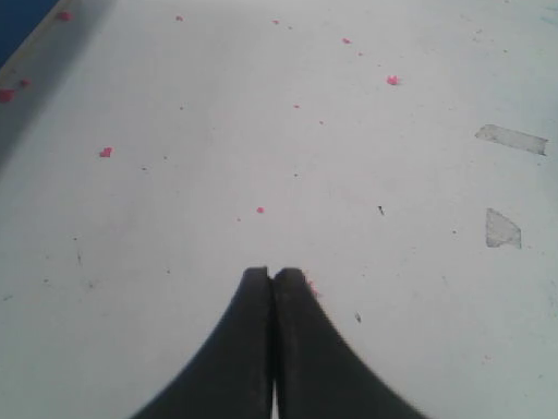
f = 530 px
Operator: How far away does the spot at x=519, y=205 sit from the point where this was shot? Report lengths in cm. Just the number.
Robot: 34.0
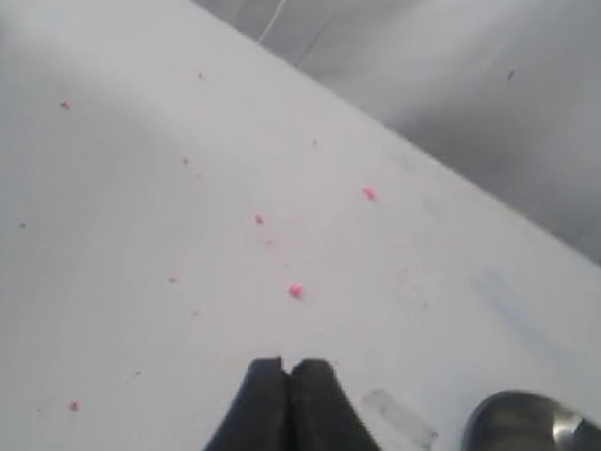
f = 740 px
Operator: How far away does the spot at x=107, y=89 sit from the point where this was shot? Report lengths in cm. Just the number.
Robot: 47.9
